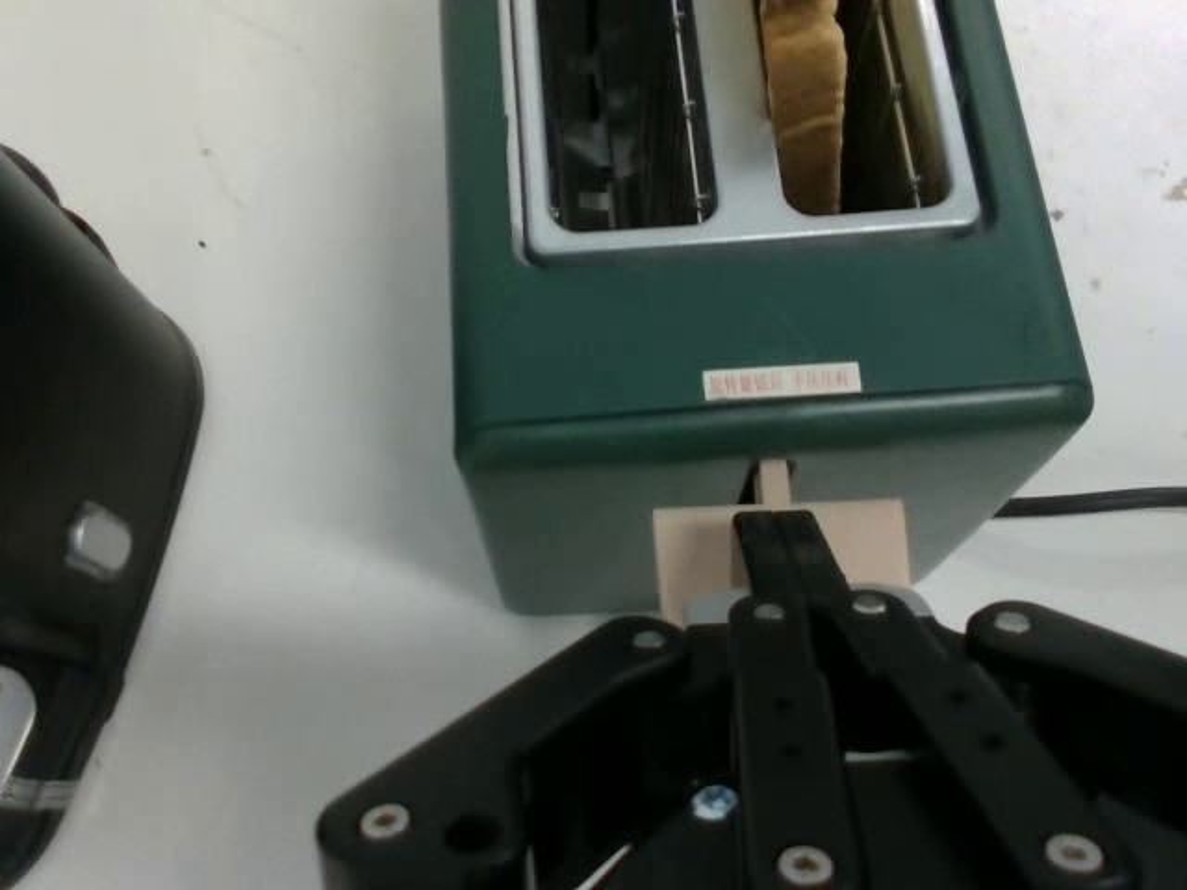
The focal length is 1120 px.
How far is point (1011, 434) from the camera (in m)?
0.221
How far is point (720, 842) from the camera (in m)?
0.105
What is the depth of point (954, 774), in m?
0.107
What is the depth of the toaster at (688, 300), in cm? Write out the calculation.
Real span ≈ 12.2 cm
Edges: (452, 308), (1066, 289)
Span in pixels = √((1066 - 452)² + (308 - 289)²) = 614 px
Depth = focal length · real span / span in pixels = 1120 · 12.2 / 614 = 22.3 cm
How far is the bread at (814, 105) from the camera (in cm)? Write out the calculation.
Real span ≈ 1.6 cm
Edges: (768, 110), (844, 102)
Span in pixels = √((844 - 768)² + (110 - 102)²) = 76 px
Depth = focal length · real span / span in pixels = 1120 · 1.6 / 76 = 23.6 cm
